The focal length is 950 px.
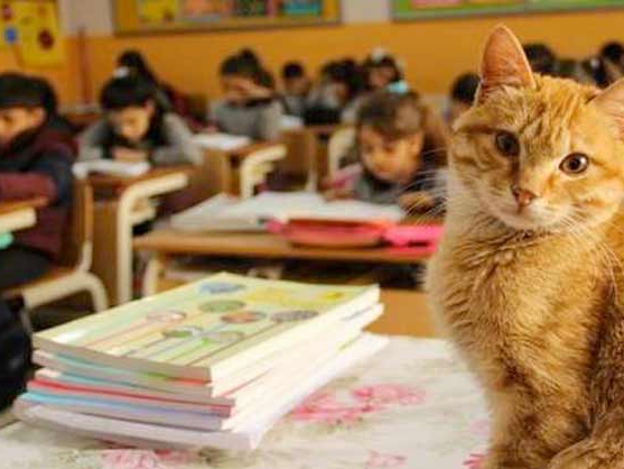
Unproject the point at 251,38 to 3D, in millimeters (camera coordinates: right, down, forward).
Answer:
(-518, -1676, 8212)

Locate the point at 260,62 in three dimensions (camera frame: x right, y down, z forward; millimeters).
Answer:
(-419, -1402, 7806)

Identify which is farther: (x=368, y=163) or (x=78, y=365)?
(x=368, y=163)

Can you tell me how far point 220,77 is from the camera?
25.8 ft

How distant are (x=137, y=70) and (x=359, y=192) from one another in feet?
16.0

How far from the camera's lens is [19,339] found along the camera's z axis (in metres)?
3.15

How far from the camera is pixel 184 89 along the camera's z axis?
8.56 m

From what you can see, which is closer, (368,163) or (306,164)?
(368,163)

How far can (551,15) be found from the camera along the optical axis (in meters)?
7.03

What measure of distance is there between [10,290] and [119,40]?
5.84 meters

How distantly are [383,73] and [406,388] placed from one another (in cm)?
586

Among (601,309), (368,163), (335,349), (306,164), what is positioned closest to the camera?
(601,309)

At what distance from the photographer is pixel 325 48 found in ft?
26.0

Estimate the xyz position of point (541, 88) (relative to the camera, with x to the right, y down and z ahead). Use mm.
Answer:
(212, -135, 874)

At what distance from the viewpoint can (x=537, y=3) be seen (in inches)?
277

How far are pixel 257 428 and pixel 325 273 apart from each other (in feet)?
4.99

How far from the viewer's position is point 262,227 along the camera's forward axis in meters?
2.52

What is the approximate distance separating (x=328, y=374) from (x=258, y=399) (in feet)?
0.54

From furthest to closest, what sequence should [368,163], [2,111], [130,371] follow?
1. [2,111]
2. [368,163]
3. [130,371]

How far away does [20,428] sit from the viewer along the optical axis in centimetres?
110

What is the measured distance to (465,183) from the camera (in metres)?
0.92

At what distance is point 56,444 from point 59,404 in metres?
0.04

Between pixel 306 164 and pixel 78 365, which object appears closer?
pixel 78 365
